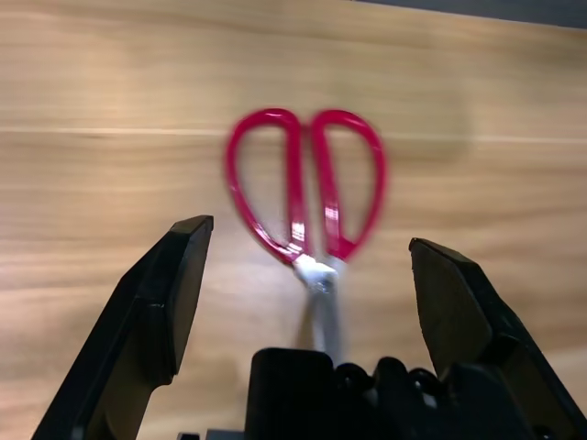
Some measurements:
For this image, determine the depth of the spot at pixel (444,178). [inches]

It's roughly 8.2in from the lens.

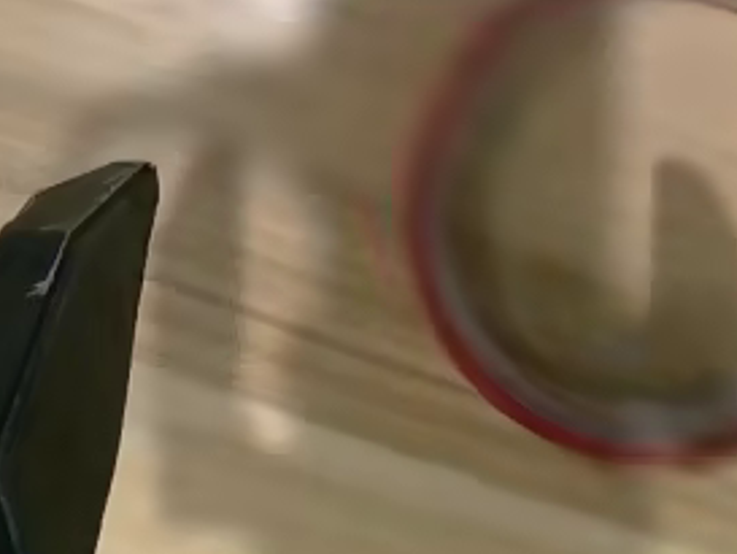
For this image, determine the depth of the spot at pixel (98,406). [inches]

It's roughly 4.2in from the lens.

